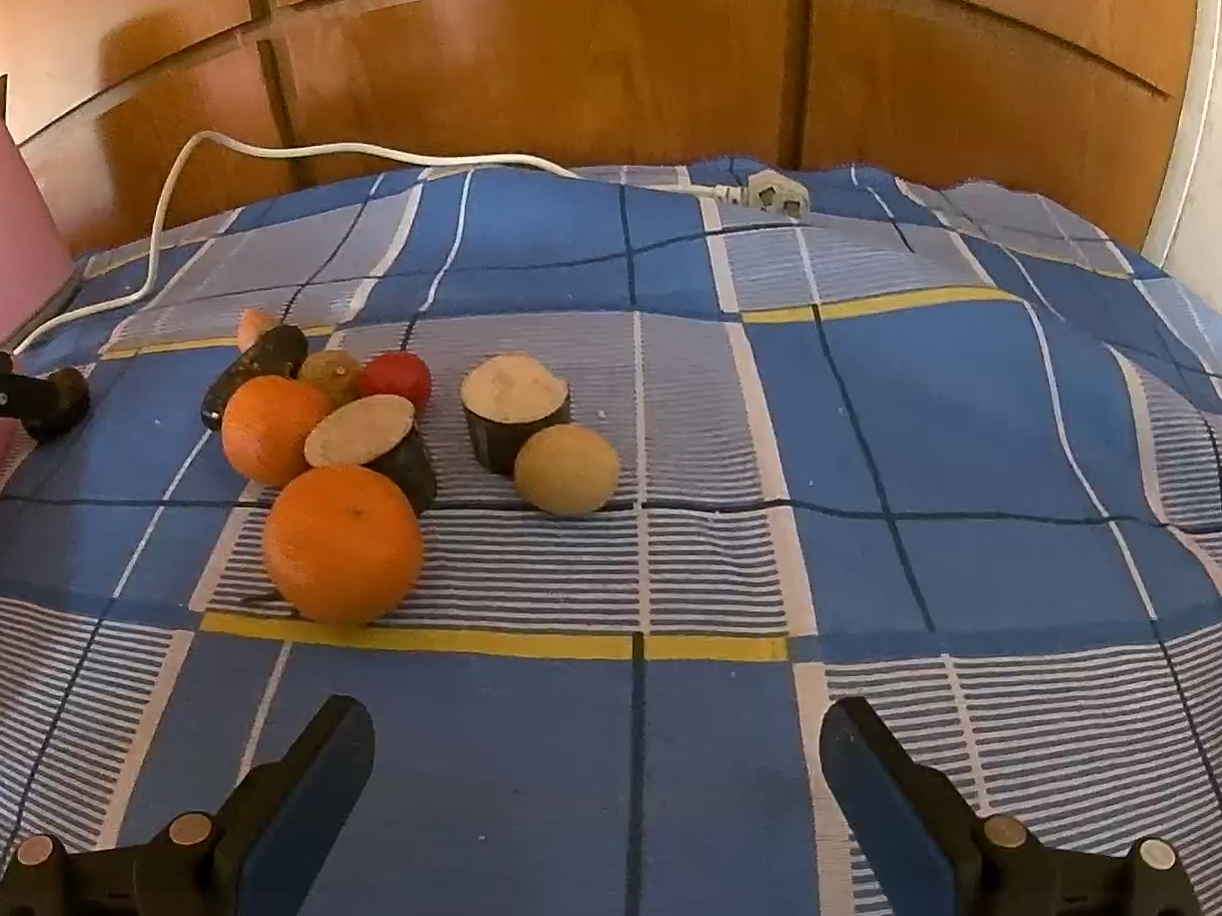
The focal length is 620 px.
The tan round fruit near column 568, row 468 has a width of 0.029 m.
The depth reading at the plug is 0.290 m.
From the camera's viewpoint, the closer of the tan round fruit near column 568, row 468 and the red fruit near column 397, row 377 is the tan round fruit.
